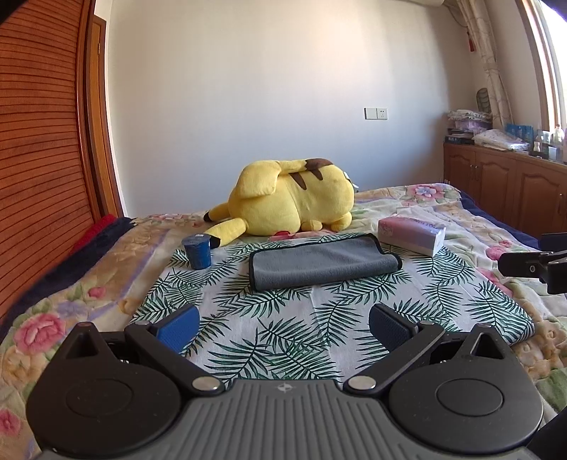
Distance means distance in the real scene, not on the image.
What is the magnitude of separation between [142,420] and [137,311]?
456mm

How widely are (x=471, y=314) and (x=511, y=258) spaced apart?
244 millimetres

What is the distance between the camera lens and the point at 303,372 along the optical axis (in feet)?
0.926

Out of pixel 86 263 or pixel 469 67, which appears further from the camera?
pixel 469 67

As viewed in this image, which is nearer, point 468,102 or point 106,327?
point 106,327

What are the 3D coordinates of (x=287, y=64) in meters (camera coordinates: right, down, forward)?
(0.010, -1.177, 1.421)

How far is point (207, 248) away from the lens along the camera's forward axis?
0.558 m

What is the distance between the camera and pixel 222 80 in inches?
56.58

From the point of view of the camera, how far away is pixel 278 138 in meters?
1.623

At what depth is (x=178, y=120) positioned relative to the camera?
151.8 centimetres

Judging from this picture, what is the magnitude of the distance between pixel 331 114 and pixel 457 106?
1.054 metres

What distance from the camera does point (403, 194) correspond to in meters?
1.012

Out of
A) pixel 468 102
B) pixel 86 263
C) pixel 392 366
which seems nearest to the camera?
pixel 392 366

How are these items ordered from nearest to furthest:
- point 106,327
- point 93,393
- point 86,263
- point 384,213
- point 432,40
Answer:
point 93,393
point 106,327
point 86,263
point 384,213
point 432,40

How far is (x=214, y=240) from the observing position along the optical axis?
0.658m

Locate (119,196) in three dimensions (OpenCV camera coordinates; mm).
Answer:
(-1222, -356, 1632)

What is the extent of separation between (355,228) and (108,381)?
0.780 m

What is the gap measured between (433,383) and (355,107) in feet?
6.002

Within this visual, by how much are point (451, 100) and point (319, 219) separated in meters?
1.718

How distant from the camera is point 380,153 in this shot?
167.6 centimetres

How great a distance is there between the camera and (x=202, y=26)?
1250 millimetres

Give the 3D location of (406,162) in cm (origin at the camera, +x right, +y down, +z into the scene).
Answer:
(87.1, -59.7, 170.0)

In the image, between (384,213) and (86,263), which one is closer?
(86,263)
